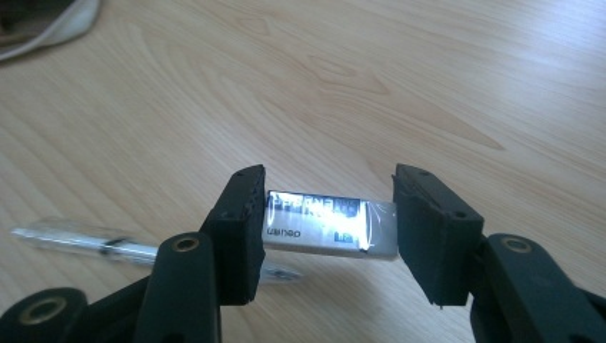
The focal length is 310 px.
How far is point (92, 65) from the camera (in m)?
0.223
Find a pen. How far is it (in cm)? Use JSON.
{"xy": [107, 246], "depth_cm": 15.0}
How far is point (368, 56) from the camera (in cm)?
21.1
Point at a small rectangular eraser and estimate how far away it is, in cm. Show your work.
Position in the image: (329, 226)
Edge pixels: (329, 255), (334, 197)
Apparent span = sqrt((334 - 329)**2 + (255 - 197)**2) = 58 px
Physical span ~ 1.6 cm
Distance from the camera = focal length * physical span / apparent span = 310 * 1.6 / 58 = 8.6 cm
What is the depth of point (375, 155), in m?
0.174
